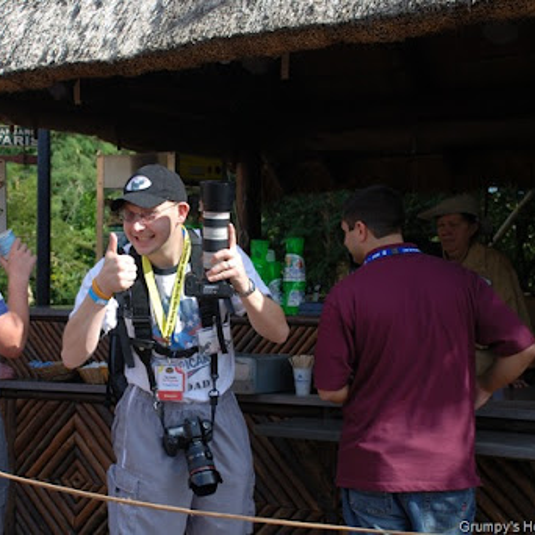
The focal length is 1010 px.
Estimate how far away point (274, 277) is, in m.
5.66
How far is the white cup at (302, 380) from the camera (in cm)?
479.3
